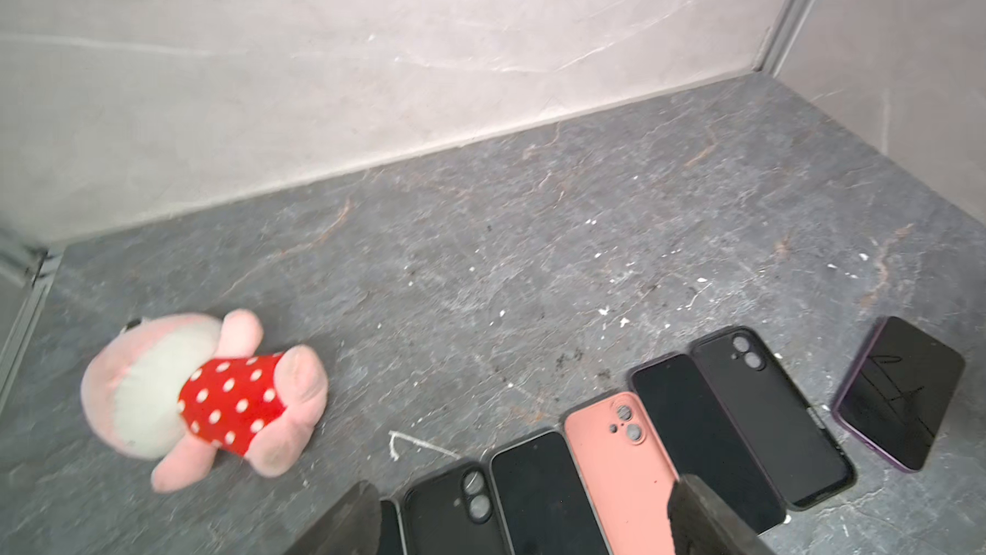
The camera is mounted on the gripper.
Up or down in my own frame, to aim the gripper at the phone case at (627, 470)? down
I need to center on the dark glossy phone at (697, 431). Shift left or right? right
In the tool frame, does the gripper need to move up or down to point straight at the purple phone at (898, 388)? down
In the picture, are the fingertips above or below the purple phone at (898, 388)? below
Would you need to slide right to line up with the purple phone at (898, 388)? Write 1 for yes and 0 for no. 1
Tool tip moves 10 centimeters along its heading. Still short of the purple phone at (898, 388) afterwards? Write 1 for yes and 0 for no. 1
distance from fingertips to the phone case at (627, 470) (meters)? 0.254
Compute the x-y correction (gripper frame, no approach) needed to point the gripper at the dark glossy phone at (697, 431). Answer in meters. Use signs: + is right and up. (0.154, -0.163)
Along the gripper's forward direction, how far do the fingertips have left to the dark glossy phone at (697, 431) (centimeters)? 18.3
